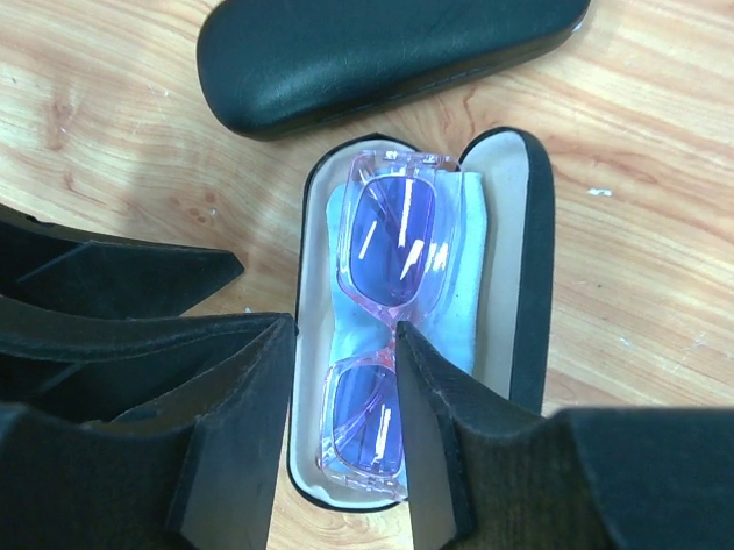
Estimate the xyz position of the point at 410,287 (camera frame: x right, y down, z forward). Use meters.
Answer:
(0.017, 0.005, 0.177)

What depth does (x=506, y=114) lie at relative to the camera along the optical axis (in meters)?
0.200

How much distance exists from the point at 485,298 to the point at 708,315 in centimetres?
10.8

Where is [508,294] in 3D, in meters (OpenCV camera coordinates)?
(0.045, 0.006, 0.145)

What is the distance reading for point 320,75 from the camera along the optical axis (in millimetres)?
176

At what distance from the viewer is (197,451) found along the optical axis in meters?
0.063

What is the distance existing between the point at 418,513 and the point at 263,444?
3.8cm

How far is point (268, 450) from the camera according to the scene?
0.109 m

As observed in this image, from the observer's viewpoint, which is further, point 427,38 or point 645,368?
point 645,368

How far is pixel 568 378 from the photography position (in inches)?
7.98

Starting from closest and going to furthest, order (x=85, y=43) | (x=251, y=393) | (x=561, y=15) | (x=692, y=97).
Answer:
(x=251, y=393)
(x=561, y=15)
(x=692, y=97)
(x=85, y=43)

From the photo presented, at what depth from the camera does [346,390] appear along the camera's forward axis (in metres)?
0.185

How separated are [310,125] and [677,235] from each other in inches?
6.45

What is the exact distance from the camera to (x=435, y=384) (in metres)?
0.091

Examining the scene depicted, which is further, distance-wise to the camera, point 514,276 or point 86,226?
point 86,226

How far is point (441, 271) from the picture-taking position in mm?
173

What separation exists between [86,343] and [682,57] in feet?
0.798

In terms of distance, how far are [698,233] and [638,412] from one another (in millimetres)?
202

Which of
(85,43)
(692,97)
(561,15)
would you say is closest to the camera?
(561,15)

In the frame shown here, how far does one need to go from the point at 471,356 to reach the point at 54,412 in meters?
0.132

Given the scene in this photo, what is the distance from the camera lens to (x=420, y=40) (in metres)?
0.169

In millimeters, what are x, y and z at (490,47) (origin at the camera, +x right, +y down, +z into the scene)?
(46, -86, 168)

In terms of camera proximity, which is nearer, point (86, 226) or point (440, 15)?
point (440, 15)
